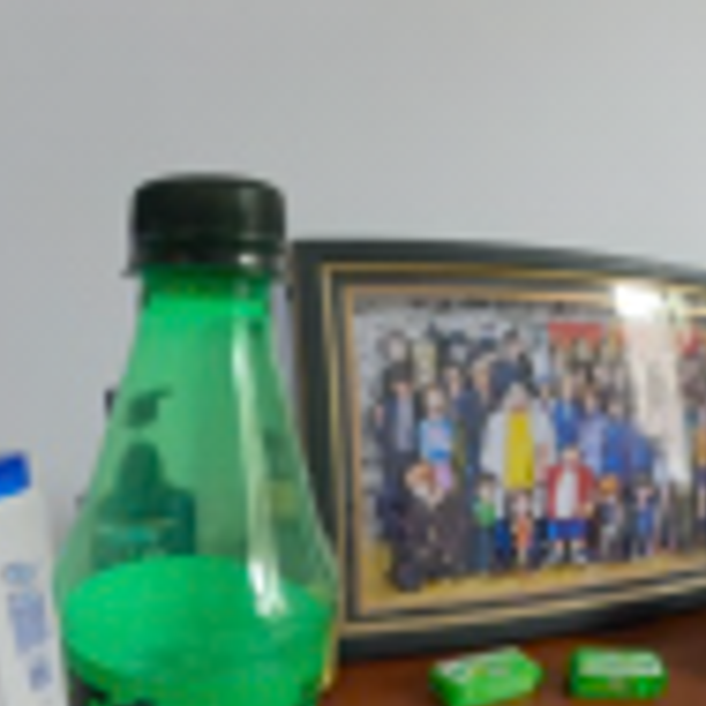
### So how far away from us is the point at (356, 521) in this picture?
53.3 cm.

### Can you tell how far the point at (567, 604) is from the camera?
55.9 cm.

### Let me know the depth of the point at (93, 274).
55.8 cm.

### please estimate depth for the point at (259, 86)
59.3 cm.

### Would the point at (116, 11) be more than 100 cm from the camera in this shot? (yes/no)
No.

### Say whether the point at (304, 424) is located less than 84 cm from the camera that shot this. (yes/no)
Yes.

